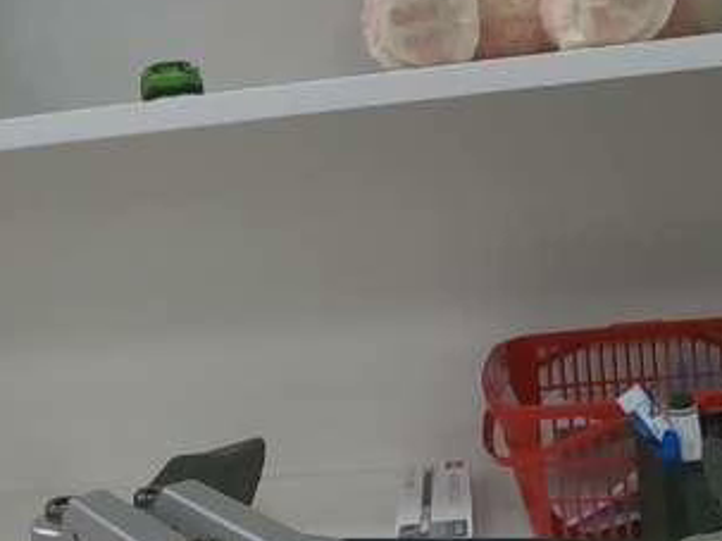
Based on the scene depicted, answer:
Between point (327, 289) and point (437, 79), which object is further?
point (327, 289)

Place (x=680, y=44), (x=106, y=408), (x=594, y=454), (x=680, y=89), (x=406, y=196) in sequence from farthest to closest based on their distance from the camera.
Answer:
(x=106, y=408) > (x=406, y=196) > (x=680, y=89) > (x=594, y=454) > (x=680, y=44)

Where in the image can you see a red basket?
[661, 408]

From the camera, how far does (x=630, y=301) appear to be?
78.0 cm

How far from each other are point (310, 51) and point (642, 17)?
12.67 inches

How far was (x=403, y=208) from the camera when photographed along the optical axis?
0.795m

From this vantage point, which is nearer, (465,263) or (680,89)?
(680,89)

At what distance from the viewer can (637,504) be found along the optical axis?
0.641 meters

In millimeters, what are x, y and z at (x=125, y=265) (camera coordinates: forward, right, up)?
(848, -207, 5)

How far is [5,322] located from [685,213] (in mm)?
609

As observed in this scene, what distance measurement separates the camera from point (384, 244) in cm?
80.5

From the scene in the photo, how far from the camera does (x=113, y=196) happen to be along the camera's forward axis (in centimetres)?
83.6

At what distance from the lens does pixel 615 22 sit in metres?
0.533

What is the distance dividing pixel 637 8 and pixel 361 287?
369 millimetres

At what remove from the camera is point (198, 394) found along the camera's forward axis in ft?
2.832

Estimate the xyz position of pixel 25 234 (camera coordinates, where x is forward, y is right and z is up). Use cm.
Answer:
(85.8, -29.7, 3.2)

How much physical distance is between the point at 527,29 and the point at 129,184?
39.2cm

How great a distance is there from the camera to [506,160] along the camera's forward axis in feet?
2.534
